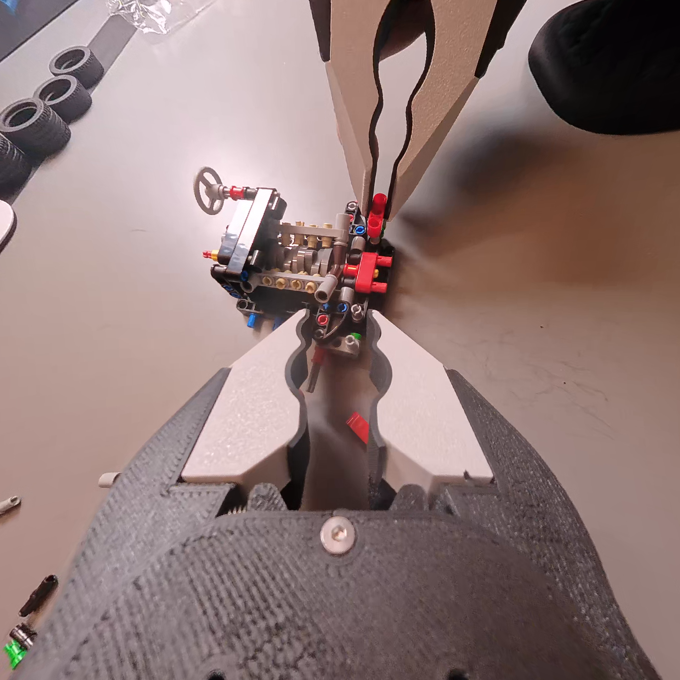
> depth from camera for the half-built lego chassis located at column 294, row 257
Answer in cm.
15.1 centimeters
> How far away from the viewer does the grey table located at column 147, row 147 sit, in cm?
24.0 centimeters
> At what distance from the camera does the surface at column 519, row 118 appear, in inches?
8.2 inches
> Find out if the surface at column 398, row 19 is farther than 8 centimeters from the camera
yes
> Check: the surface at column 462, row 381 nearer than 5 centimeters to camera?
no
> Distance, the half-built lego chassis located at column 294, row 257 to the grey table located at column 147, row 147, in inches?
8.0 inches
